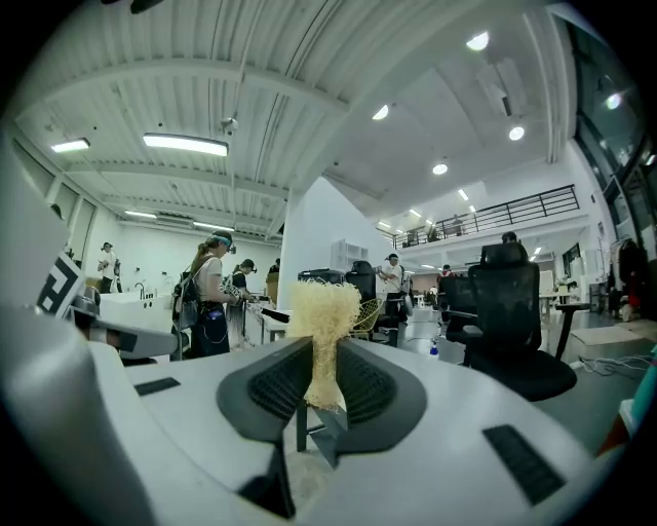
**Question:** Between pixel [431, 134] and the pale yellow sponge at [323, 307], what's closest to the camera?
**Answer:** The pale yellow sponge at [323, 307].

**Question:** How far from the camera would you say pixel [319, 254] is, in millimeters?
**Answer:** About 3090 mm.

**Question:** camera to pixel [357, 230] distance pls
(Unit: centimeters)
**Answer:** About 381.6 cm.

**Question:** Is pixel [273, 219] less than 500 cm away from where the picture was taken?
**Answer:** Yes.

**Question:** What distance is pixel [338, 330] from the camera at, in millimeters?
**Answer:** About 102 mm.

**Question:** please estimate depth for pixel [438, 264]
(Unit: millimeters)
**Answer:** About 5119 mm.

